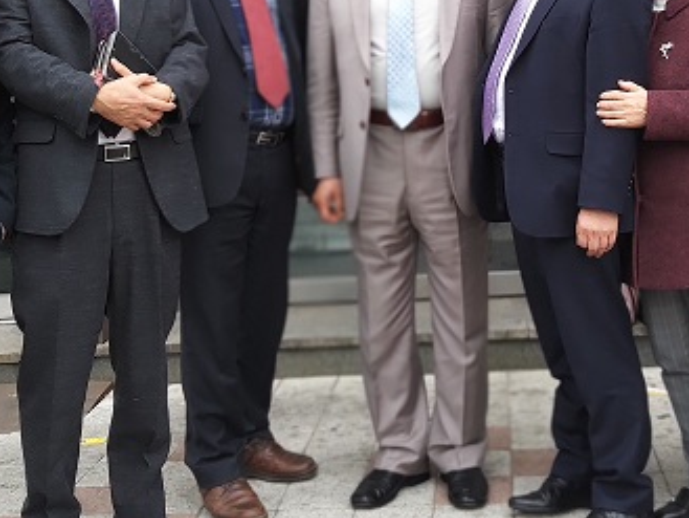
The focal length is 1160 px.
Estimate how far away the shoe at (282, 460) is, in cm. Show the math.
Edge pixels: (242, 460), (317, 465)
Physical span parallel to the image plane ≈ 20.9 cm
Span in pixels = √((317 - 242)² + (465 - 460)²) = 75 px
Distance from the camera = focal length · physical span / span in pixels = 1160 · 20.9 / 75 = 323.3 cm
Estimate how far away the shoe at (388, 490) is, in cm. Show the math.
Edge pixels: (358, 510), (424, 471)
Physical span parallel to the image plane ≈ 20.1 cm
Span in pixels = √((424 - 358)² + (510 - 471)²) = 77 px
Distance from the camera = focal length · physical span / span in pixels = 1160 · 20.1 / 77 = 302.8 cm
